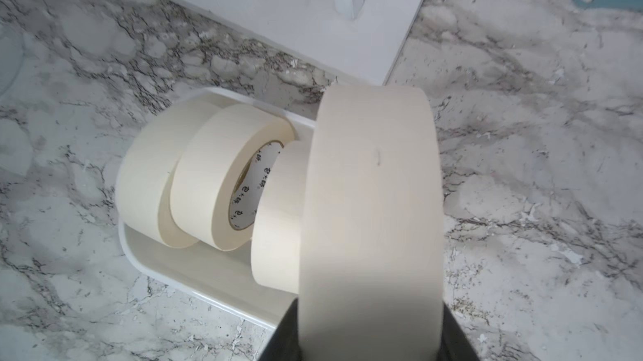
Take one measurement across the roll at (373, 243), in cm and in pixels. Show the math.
Real span ≈ 3.5 cm
Edges: (301, 241), (442, 245)
Apparent span = √((442 - 301)² + (245 - 241)²) = 141 px
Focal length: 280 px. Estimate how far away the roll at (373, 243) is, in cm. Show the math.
Depth = focal length · real span / apparent span = 280 · 3.5 / 141 = 7.0 cm
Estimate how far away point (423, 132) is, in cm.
8.3
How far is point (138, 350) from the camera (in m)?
0.279
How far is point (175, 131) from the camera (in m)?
0.196
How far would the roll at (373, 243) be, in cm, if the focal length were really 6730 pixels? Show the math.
Depth = focal length · real span / apparent span = 6730 · 3.5 / 141 = 167.1 cm
